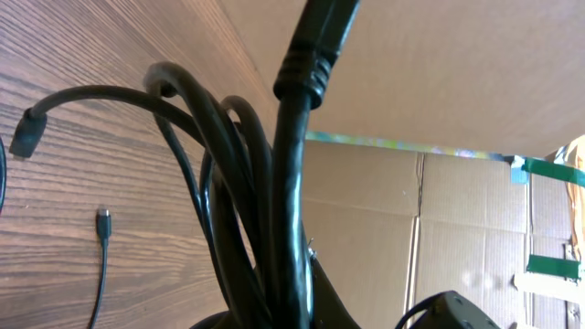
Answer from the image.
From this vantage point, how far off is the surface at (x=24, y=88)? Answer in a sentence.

I'd estimate 8.9 inches.

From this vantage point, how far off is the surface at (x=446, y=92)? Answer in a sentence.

It's 24.7 inches away.

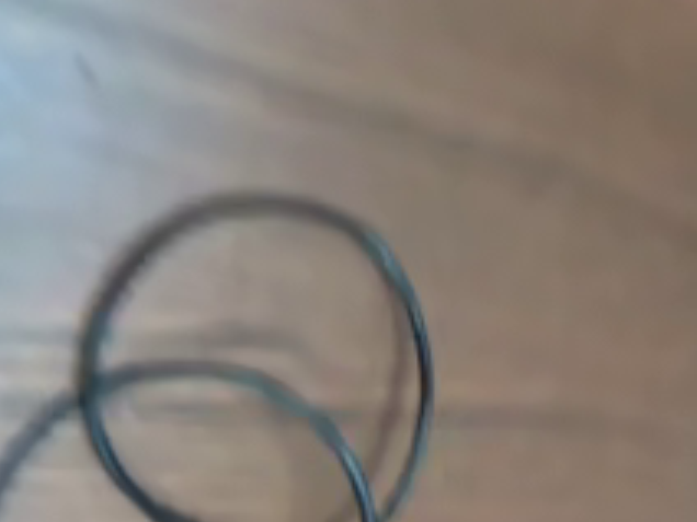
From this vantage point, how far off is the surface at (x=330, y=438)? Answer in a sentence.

I'd estimate 16.2 inches.

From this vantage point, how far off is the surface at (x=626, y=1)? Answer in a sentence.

It's 18.1 inches away.

